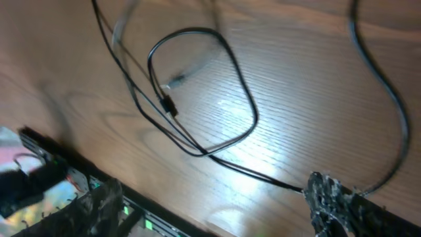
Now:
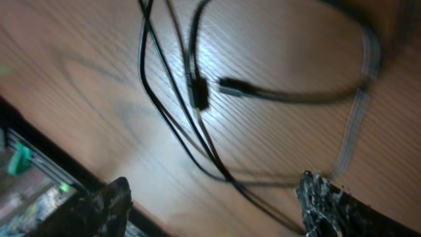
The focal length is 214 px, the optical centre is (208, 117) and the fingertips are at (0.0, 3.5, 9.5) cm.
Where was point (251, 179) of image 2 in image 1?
[217, 148]
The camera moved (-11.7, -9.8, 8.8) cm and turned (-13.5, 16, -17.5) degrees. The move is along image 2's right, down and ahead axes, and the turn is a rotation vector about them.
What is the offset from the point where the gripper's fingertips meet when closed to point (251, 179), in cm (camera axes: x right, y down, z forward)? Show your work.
Same point in image 1: (217, 148)
Lens distortion: small
Without the rotation = (217, 148) rotated by (13.5, -16, 17.5) degrees = (155, 90)
Shift in x = 155 − 251 = -96 px
Pixels from centre = 155 − 208 = -53 px
Depth = (focal length × move right − pixels from centre × move ahead) / shift = (214 × (-11.7) − (-53) × 8.8) / (-96) = (-2503.8 − (-466.4)) / (-96) = -2037.4 / (-96) = 21.2 cm
Right of the camera = (x − centre x) × depth / focal length = (251 − 208) × 21.2 / 214 = 4.3 cm
Down from the camera = (y − centre y) × depth / focal length = (179 − 117) × 21.2 / 214 = 6.1 cm
Offset = (right, down, depth) − fingertips = (4.3, 6.1, 21.2) − (0.0, 3.5, 9.5) = (4.3, 2.6, 11.7) cm
Would closing now pinch that exact spot? no
